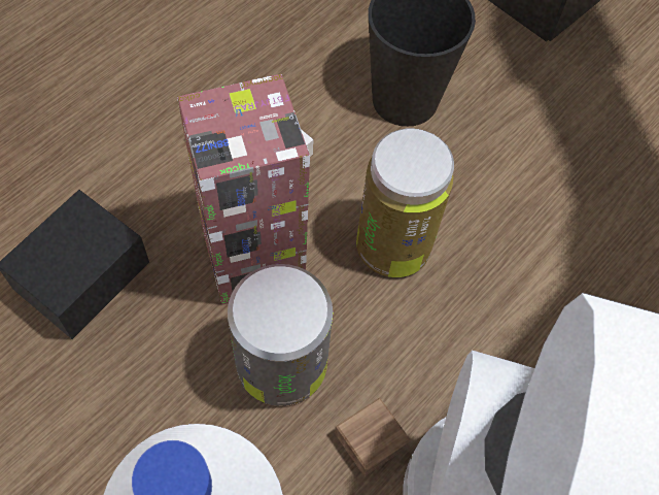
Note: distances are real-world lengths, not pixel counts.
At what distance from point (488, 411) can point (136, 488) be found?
0.714 feet

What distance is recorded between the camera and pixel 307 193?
0.571 meters

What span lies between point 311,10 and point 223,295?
342 millimetres

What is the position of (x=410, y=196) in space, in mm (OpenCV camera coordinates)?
(58, -37, 591)

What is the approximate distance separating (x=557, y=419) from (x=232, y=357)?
463mm

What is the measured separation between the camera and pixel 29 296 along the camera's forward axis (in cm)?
64.9

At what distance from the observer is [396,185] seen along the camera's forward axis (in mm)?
593

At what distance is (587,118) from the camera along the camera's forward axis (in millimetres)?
797

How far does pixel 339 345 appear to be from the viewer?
2.218ft

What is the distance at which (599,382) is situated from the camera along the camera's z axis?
20.3cm

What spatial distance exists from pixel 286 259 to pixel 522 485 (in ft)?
1.362

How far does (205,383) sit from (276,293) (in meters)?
0.128

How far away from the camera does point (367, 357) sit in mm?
673

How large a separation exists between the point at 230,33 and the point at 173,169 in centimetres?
17.2

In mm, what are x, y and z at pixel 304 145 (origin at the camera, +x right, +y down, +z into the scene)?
(-17, -66, 533)

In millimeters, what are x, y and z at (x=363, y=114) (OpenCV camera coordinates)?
(33, -127, 789)

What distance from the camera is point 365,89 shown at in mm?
804

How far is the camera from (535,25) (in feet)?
2.745
